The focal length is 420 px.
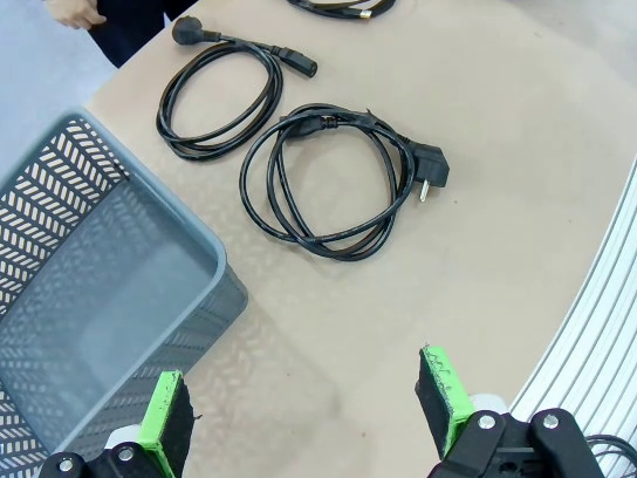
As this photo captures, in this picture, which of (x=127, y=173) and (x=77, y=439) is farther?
(x=127, y=173)

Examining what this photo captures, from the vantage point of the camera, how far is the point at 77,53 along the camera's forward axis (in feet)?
5.123

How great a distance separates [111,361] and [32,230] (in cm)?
15.8

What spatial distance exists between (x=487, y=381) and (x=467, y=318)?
6.3 cm

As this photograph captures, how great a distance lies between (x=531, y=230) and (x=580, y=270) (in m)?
0.070

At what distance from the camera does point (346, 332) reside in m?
0.378

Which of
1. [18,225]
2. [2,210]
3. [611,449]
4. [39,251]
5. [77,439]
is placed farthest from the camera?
[611,449]

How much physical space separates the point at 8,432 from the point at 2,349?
0.108 meters

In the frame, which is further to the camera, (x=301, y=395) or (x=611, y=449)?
(x=611, y=449)

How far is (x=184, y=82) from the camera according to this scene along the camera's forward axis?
46.9 cm

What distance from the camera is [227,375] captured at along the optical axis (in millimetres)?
371

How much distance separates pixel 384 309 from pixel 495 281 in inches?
4.45

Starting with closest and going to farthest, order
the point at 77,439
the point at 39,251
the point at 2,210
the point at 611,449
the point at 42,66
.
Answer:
the point at 77,439 → the point at 2,210 → the point at 39,251 → the point at 611,449 → the point at 42,66

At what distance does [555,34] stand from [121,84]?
0.587 m

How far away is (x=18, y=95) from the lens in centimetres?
152.2

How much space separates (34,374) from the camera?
1.211 feet

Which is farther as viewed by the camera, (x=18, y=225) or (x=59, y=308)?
(x=59, y=308)

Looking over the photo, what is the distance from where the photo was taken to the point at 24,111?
1.491m

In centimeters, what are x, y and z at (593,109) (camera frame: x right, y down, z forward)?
(34.6, -16.1, 43.7)

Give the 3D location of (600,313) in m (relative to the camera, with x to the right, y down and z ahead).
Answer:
(0.399, 0.104, 0.501)

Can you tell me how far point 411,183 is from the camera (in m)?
0.388

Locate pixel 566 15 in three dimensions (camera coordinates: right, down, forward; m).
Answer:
(0.367, -0.325, 0.485)

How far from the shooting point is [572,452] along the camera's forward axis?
7.6 cm
